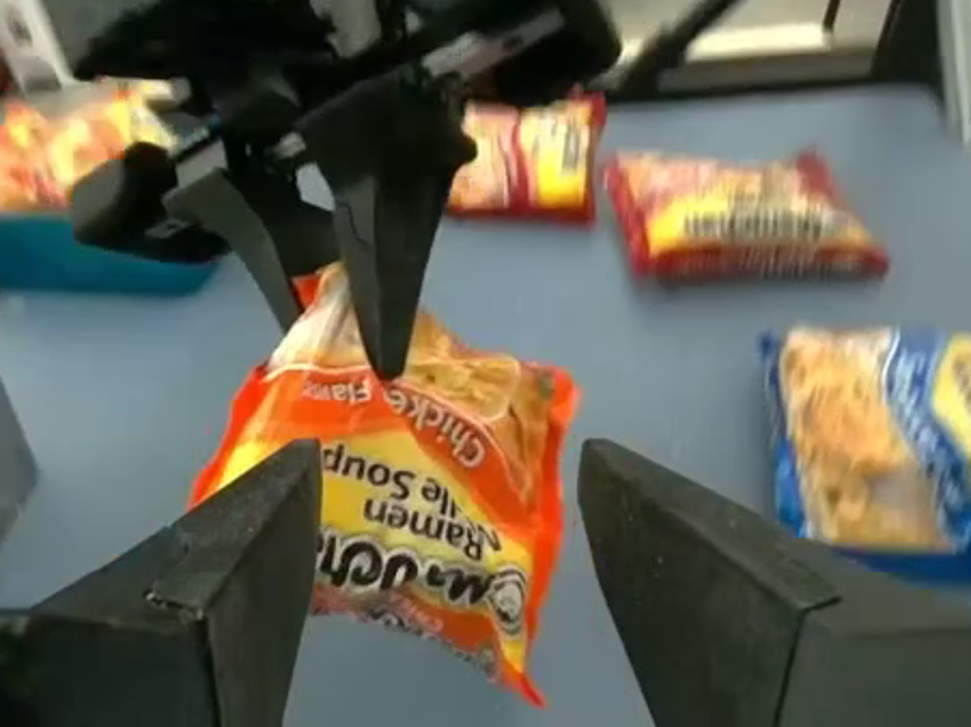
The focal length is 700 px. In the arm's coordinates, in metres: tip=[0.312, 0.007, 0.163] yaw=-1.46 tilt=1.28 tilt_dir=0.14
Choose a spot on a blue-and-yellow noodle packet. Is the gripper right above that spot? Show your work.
Blue-and-yellow noodle packet: at (922, 482)
Where the gripper would land: below the picture
Offset right in the picture ≈ 0.177 m
Offset up in the picture ≈ 0.101 m
Picture right, in the arm's axes = (cos(yaw), sin(yaw)) = (cos(-1.46), sin(-1.46)) = (0.111, -0.994)
Picture up, in the arm's axes = (-sin(yaw), cos(yaw)) = (0.994, 0.111)
Move = offset right · picture right + offset up · picture up = 0.177 · (0.111, -0.994) + 0.101 · (0.994, 0.111) = (0.120, -0.165) m
Target = tip + move = (0.312, 0.007) + (0.120, -0.165) = (0.432, -0.158) m
Distance to move = √(0.120² + (-0.165)²) = 0.204 m
Lined up (within 0.02 m)? 0.204 ≥ 0.02, so no
